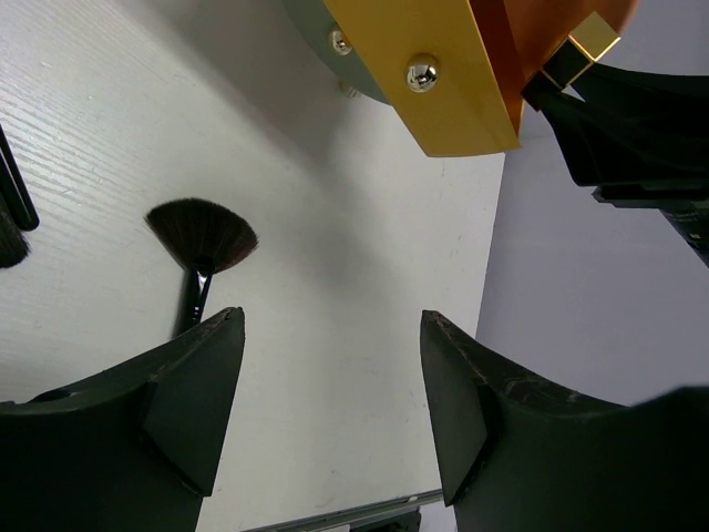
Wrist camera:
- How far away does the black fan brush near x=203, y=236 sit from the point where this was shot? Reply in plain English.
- Maybe 11.8 inches.
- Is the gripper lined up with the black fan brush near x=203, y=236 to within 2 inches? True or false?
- false
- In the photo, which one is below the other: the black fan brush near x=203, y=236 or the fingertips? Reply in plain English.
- The fingertips appear below the black fan brush near x=203, y=236 in the photo.
